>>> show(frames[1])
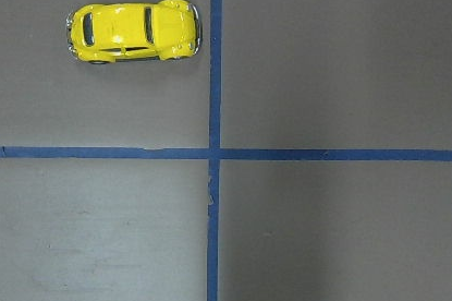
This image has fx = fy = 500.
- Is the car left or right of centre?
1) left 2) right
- 1)
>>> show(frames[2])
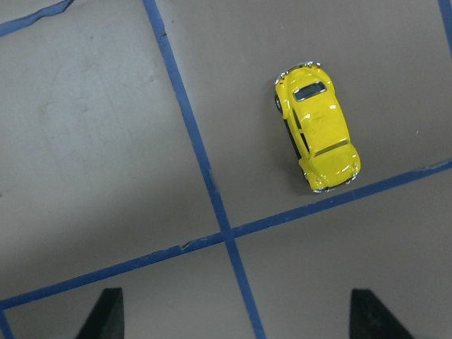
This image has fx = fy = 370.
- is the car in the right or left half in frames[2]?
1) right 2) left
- 1)
